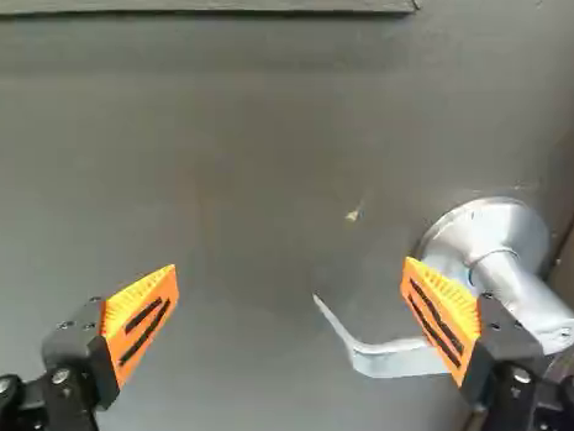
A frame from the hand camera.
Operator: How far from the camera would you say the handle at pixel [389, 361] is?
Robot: It's 14.8 centimeters away.
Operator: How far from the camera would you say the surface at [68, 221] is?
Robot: It's 18.3 centimeters away.
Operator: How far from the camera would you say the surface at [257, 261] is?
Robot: It's 20.3 centimeters away.
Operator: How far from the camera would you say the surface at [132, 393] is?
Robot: It's 26.5 centimeters away.
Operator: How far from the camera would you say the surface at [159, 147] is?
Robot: It's 16.5 centimeters away.
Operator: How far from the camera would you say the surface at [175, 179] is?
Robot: It's 17.4 centimeters away.
